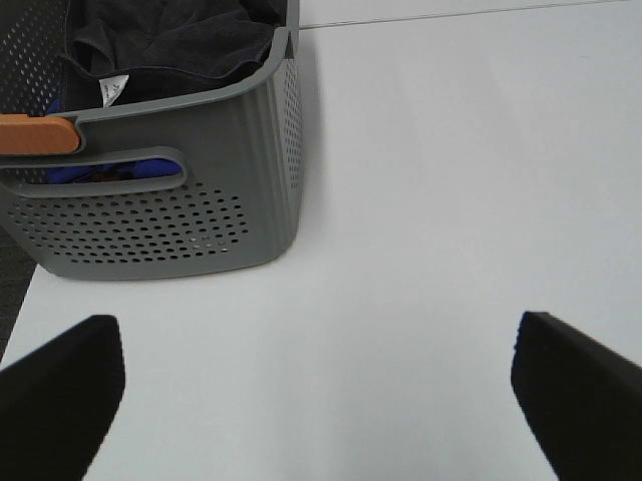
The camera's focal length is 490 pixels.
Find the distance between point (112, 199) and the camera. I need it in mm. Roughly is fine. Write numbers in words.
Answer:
three hundred forty-three millimetres
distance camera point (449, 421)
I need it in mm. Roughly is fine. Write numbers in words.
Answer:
three hundred forty-six millimetres
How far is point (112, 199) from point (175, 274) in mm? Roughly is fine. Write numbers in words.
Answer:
one hundred six millimetres
